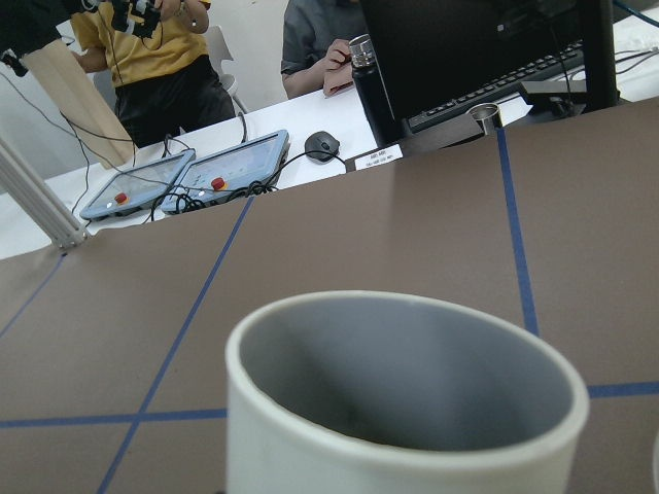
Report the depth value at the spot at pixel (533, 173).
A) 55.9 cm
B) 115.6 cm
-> A) 55.9 cm
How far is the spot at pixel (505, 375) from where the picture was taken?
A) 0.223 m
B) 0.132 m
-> B) 0.132 m
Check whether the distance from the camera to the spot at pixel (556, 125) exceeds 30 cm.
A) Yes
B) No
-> A) Yes
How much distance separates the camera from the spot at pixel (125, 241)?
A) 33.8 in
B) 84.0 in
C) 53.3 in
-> A) 33.8 in
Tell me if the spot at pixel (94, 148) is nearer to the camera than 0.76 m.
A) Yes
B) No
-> B) No
